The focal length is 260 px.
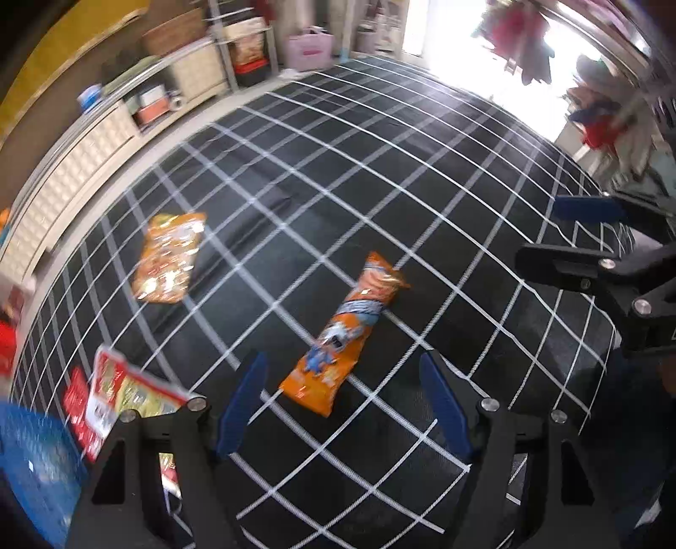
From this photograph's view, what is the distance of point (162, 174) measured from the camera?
25.1 centimetres

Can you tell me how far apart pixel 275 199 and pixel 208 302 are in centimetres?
10.9

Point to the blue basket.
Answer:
(30, 456)

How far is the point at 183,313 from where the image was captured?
18.2 cm

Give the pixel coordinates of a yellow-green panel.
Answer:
[123,391]

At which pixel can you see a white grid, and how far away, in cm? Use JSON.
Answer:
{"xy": [423, 190], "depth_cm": 22.7}

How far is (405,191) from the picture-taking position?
0.226 metres

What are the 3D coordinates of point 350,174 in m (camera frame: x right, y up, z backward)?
(0.007, 0.105, -0.234)

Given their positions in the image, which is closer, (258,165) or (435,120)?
(258,165)

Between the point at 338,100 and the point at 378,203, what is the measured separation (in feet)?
0.669

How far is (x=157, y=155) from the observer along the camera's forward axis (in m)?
0.928

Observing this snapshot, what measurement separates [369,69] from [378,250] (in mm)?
390

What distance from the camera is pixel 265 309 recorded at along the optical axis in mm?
184

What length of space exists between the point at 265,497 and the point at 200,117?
5.136ft

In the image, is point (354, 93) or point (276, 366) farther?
point (354, 93)

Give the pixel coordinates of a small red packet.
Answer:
(75,399)

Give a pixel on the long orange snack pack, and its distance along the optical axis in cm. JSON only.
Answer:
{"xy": [349, 334], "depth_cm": 15.6}

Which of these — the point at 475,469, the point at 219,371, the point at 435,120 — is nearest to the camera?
the point at 475,469

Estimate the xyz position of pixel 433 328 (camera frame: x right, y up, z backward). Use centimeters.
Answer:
(6.6, -3.2, -17.7)

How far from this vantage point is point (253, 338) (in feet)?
0.578

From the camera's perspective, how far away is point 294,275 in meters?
0.194

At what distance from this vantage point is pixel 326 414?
5.65 inches
